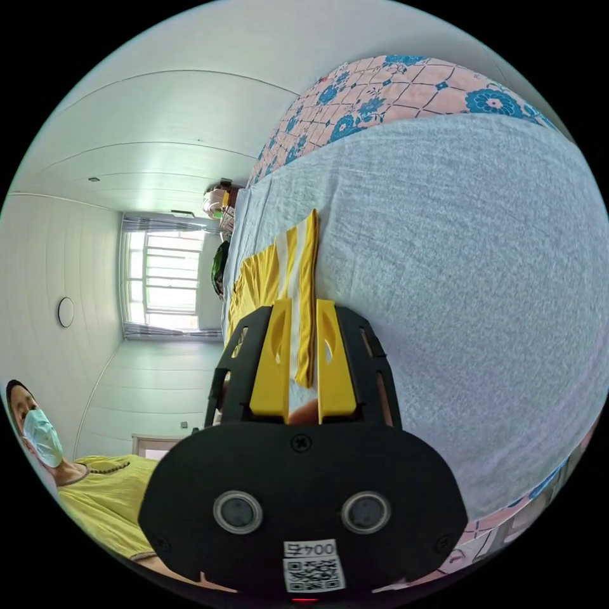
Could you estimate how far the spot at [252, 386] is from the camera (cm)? Approximately 6.6 cm.
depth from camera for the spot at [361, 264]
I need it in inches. Approximately 6.1 in.
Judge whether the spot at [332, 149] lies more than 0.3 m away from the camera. no
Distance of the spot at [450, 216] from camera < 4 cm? no
